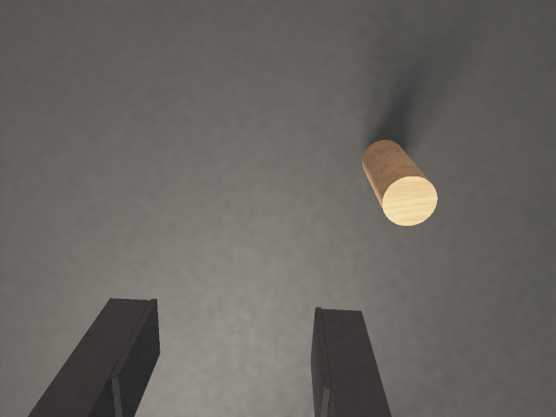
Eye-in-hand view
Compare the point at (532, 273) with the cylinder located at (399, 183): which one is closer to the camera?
The cylinder located at (399, 183).

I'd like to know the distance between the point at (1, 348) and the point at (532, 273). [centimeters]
38.1 cm

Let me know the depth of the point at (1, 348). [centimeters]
Somewhere near 32.4 cm.

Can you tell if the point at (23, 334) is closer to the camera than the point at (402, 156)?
no

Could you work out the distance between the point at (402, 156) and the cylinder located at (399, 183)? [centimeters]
~3.2 cm

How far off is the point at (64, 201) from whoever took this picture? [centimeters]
The depth is 27.3 cm.

